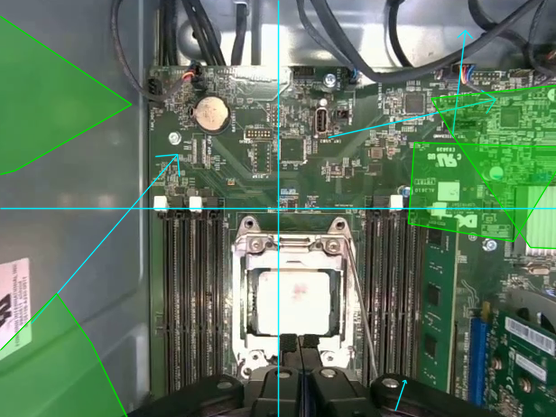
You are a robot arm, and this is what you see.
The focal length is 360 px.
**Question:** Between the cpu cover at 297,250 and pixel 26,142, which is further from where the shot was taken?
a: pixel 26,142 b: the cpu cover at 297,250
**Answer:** b

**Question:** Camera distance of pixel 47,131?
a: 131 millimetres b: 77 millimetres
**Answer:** a

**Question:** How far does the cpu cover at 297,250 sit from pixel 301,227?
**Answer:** 15 millimetres.

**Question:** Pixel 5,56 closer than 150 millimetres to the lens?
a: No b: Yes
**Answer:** b

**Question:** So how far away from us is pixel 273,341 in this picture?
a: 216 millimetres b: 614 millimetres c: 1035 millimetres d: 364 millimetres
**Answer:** a

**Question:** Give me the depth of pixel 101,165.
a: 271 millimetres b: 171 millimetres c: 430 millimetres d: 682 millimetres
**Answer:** b

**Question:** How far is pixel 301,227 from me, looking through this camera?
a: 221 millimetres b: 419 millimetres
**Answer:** a

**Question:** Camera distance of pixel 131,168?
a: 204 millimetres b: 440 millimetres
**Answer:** a

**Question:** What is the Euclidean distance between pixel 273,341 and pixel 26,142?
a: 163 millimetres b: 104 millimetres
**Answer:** a

